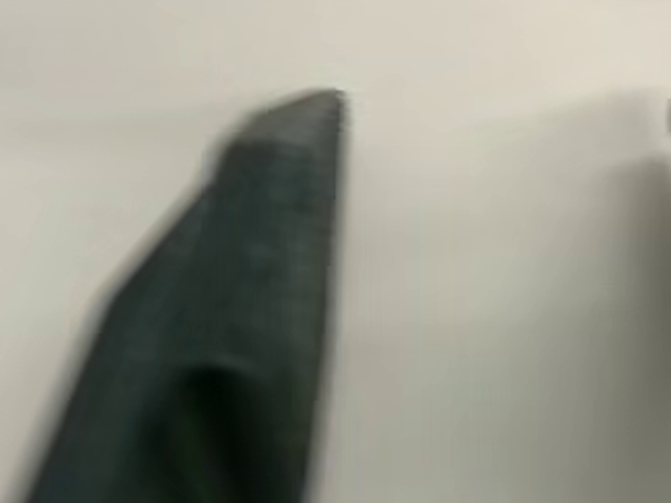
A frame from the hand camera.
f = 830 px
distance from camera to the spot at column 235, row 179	8.2 centimetres.
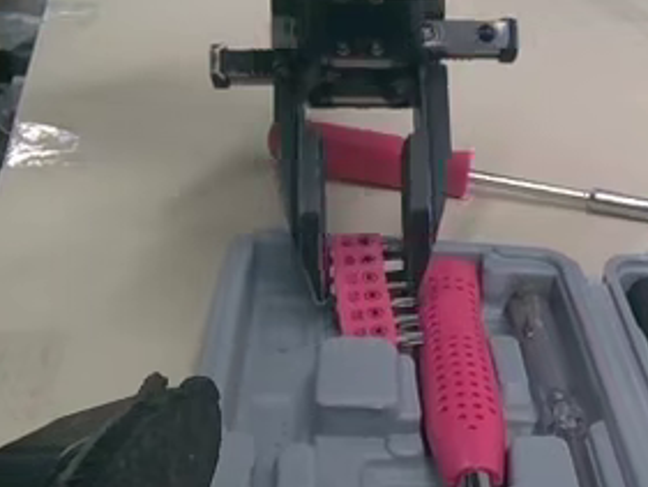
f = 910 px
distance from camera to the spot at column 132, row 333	28.8 centimetres.
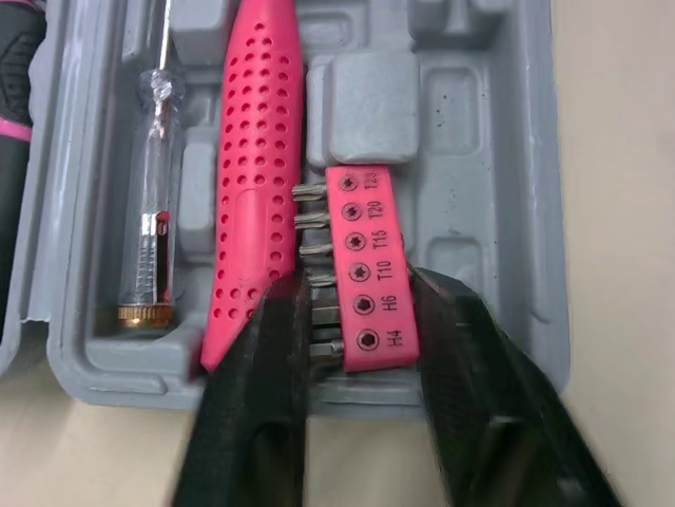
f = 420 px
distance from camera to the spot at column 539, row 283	9.2 centimetres.
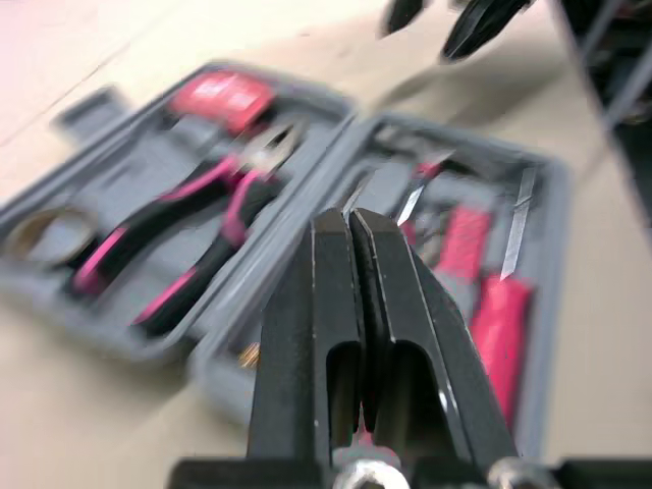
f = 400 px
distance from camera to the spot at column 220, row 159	22.6 centimetres.
